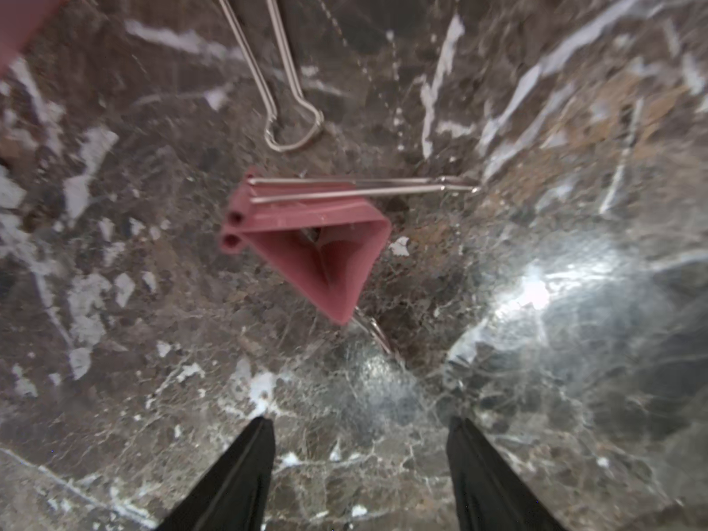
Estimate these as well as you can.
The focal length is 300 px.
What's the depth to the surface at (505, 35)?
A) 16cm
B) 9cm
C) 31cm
B)
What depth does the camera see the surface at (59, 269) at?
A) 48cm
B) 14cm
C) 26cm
B)
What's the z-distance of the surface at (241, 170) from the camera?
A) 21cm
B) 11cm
B)
